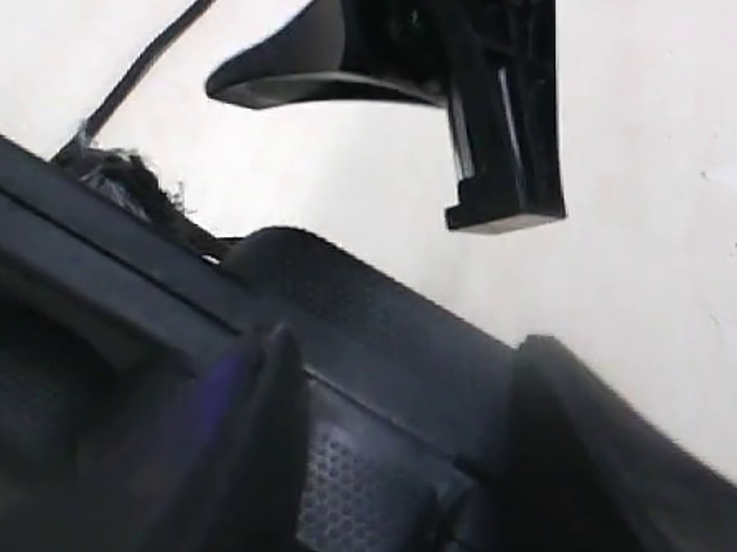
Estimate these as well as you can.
How much farther the point at (727, 30) is than the point at (698, 364) from the camera: 12 centimeters.
The distance from the camera to the point at (383, 134) is 41 centimeters.
Between the point at (75, 79) and the point at (581, 76), the greater distance from the camera belongs to the point at (581, 76).
The straight-line distance between the point at (727, 30) and the point at (383, 134) is 25 centimeters.
